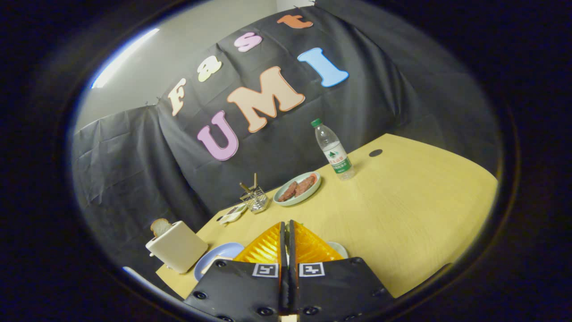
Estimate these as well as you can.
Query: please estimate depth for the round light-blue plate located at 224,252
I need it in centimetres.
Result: The range from the camera to the round light-blue plate located at 224,252 is 35.2 cm.
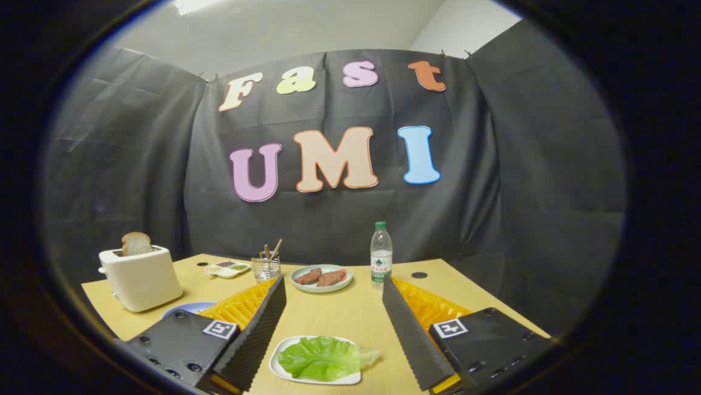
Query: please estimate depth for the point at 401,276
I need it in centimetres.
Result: The range from the camera to the point at 401,276 is 62.5 cm.
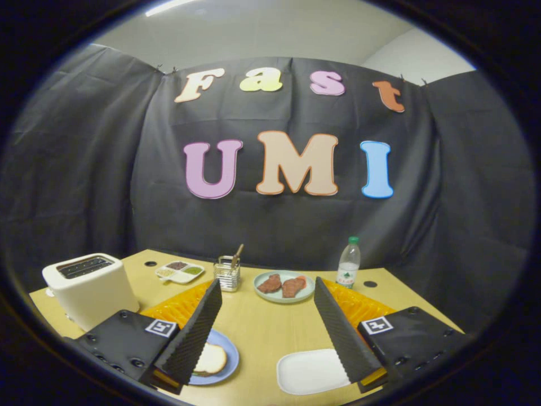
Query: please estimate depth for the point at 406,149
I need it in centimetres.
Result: The range from the camera to the point at 406,149 is 75.0 cm.
